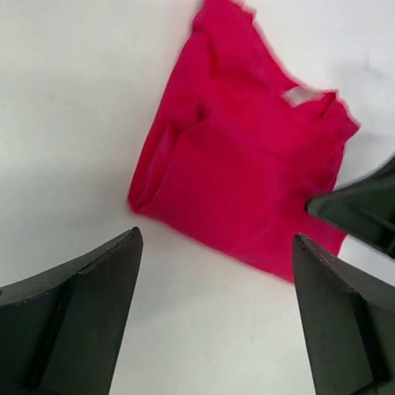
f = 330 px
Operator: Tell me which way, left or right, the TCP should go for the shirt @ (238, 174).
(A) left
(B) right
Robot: B
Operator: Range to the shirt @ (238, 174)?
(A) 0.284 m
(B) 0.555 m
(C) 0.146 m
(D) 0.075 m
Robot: A
